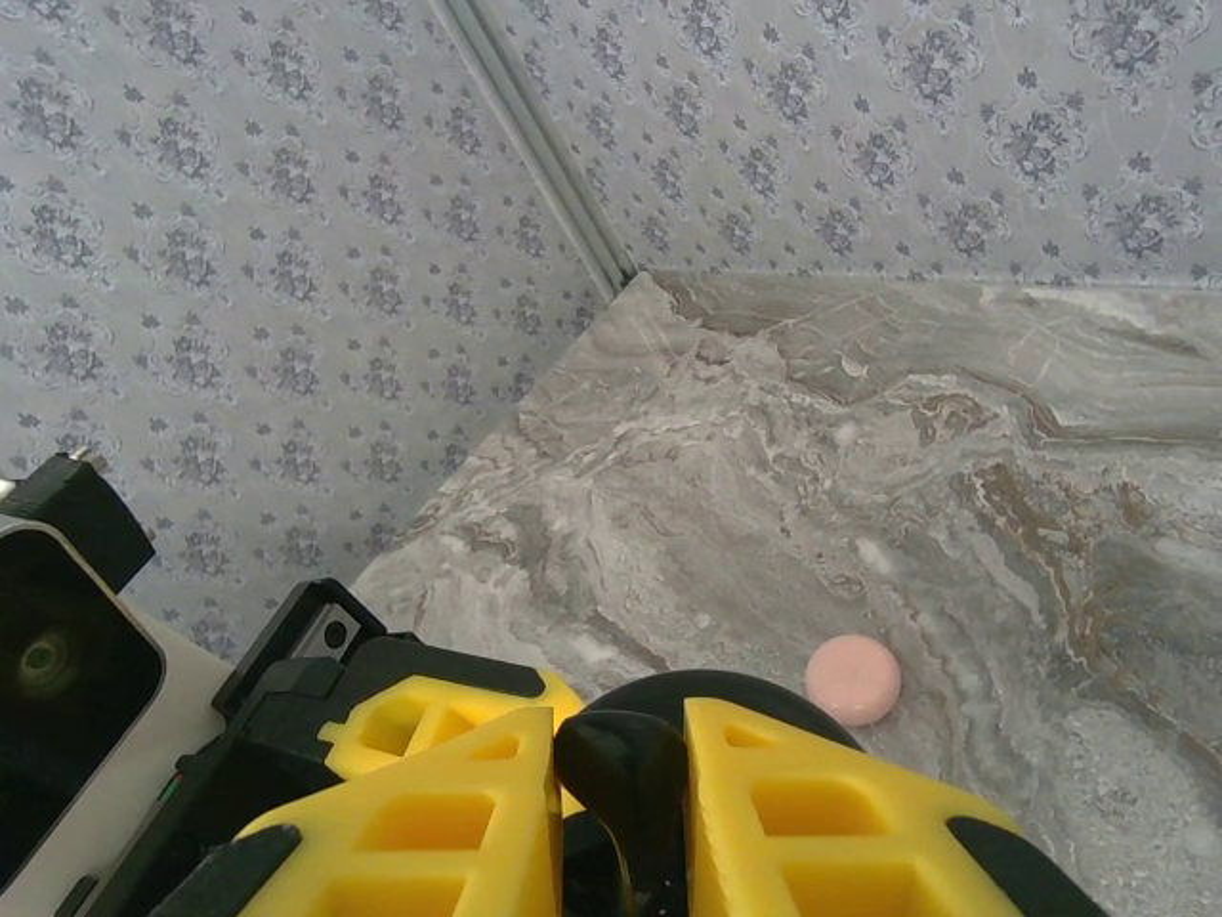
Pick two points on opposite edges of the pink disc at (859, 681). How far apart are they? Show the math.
True size: about 4.7 cm
Endpoints: (817, 650), (892, 706)
Size in pixels = sqrt((892 - 817)^2 + (706 - 650)^2) = 94 px
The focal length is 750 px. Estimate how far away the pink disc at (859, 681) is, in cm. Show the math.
Depth = focal length * true size / size in pixels = 750 * 4.7 / 94 = 37.5 cm
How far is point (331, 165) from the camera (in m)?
0.68
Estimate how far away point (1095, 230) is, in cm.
51.0
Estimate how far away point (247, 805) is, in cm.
13.4
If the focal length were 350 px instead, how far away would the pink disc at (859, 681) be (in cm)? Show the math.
Depth = focal length * true size / size in pixels = 350 * 4.7 / 94 = 17.5 cm
